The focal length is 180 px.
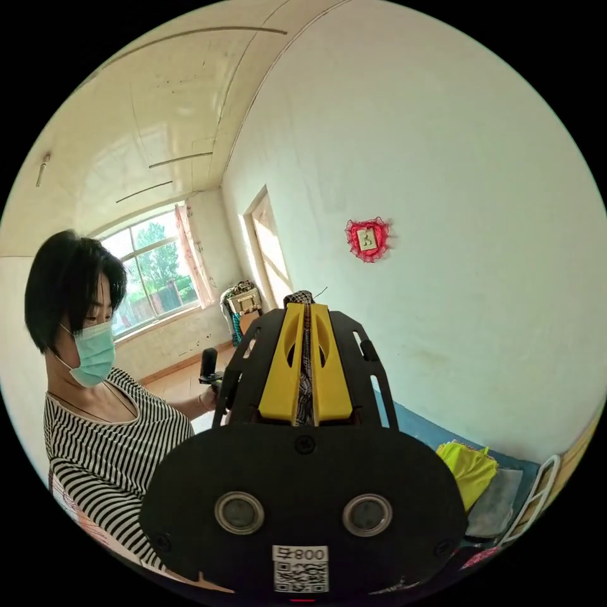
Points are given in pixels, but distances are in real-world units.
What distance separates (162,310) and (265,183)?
3828 mm

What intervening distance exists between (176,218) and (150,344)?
305.3 centimetres

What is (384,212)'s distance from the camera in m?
0.826

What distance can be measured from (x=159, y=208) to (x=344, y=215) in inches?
170.74

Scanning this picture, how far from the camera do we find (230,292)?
3.398 metres

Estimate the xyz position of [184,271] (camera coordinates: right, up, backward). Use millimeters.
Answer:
(-2889, 895, -3619)

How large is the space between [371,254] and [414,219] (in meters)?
0.357

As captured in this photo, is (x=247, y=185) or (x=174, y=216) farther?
(x=174, y=216)

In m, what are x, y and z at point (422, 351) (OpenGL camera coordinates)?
(0.705, -0.254, -0.934)

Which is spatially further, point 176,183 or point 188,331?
point 188,331

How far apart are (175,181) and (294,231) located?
304.1cm

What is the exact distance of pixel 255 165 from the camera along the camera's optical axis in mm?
1787

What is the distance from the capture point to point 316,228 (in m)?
1.388

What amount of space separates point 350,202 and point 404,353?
3.405ft

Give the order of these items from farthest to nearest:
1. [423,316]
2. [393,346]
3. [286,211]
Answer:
[286,211]
[393,346]
[423,316]

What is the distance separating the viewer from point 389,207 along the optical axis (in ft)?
2.592

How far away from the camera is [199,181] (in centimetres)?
277.4

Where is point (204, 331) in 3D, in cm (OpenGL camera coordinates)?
(-250.5, -54.9, -398.4)

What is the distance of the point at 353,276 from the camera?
4.101 ft

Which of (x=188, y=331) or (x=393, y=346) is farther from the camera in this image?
(x=188, y=331)

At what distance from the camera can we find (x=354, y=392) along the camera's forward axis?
0.066 meters

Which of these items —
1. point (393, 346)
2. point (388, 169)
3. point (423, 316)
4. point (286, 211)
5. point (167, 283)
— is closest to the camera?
point (388, 169)

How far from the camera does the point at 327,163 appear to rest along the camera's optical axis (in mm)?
975
